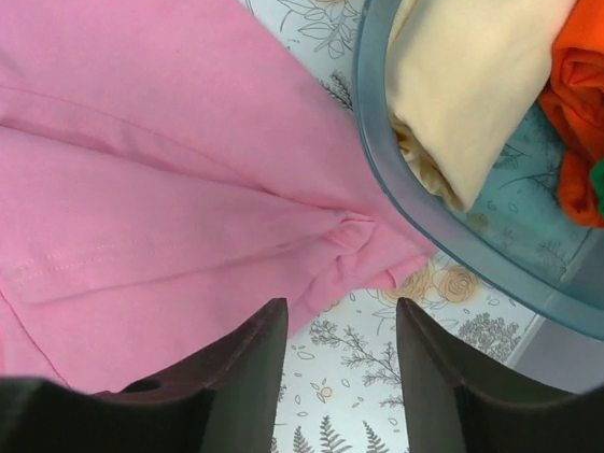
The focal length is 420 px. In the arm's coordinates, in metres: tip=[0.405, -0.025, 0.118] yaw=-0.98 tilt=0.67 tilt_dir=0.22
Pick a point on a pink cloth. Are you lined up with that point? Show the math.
Pink cloth: pixel (187, 183)
Going straight down, the gripper lands at: (295, 245)
Error right in the image ≈ -0.056 m
Error up in the image ≈ 0.036 m
Image right, in the arm's axes = (cos(yaw), sin(yaw)) = (cos(-0.98), sin(-0.98)) = (0.557, -0.830)
Image up, in the arm's axes = (-sin(yaw), cos(yaw)) = (0.830, 0.557)
Move = error right · image right + error up · image up = -0.056 · (0.557, -0.830) + 0.036 · (0.830, 0.557) = (-0.001, 0.067) m
Target = tip + move = (0.405, -0.025) + (-0.001, 0.067) = (0.404, 0.042) m
Distance to move = √((-0.001)² + 0.067²) = 0.067 m
Lined up (within 0.02 m)? 0.067 ≥ 0.02, so no
